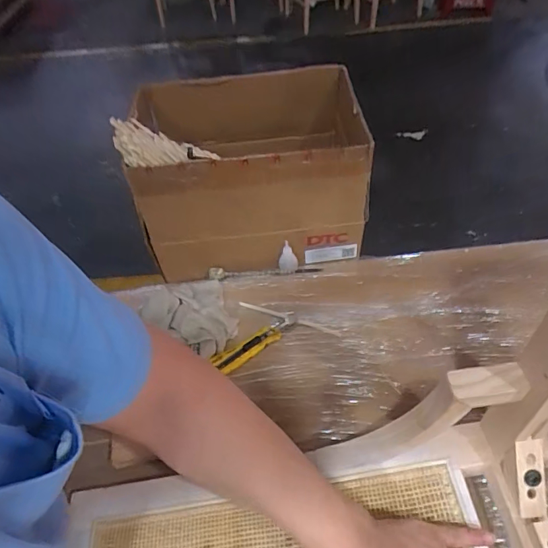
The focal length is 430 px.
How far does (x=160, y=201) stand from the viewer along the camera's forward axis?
28.05 inches

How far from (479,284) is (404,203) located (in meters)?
1.45

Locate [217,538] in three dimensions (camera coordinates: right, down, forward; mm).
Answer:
(-67, 313, 502)

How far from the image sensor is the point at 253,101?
0.88 meters

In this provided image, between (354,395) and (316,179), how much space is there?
0.35m

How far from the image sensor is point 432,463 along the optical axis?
498 mm

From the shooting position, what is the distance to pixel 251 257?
0.81 metres

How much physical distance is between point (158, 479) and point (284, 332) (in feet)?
0.96

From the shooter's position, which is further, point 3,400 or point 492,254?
point 492,254

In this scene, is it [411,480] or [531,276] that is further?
[531,276]

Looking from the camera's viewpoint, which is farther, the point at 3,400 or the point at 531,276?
the point at 531,276

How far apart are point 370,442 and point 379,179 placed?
1.85m

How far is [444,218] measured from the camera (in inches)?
81.85

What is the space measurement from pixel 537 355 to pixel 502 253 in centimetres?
49.0

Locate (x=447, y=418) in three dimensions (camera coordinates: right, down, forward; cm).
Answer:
(17.7, 14.8, 43.4)

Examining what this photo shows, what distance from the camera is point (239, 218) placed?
751 millimetres

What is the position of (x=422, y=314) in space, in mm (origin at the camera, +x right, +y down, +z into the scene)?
(257, 70, 739)

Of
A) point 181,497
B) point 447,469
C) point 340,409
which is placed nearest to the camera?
point 447,469

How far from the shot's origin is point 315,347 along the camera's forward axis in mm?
710

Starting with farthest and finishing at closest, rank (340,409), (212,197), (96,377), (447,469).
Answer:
(212,197) → (340,409) → (447,469) → (96,377)

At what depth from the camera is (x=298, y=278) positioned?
0.82 meters

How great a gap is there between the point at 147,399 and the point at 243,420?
8.6cm

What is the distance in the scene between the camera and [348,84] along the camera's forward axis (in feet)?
2.87
